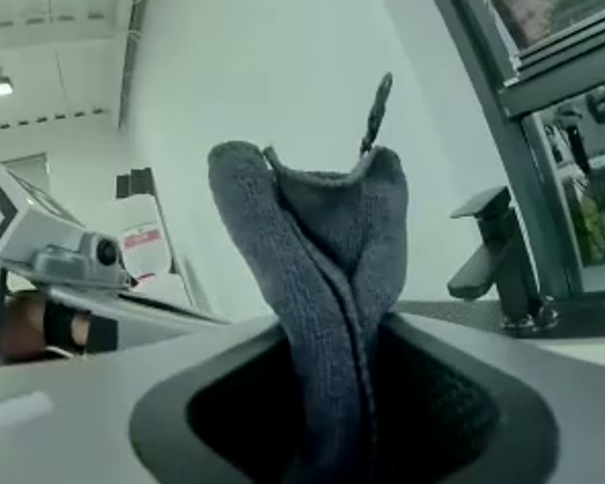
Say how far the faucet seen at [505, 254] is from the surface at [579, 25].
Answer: About 51.5 cm
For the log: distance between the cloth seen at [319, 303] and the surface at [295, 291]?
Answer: About 0.8 cm
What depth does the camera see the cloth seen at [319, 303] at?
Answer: About 9.7 cm
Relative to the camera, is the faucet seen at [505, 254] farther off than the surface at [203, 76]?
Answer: Nope
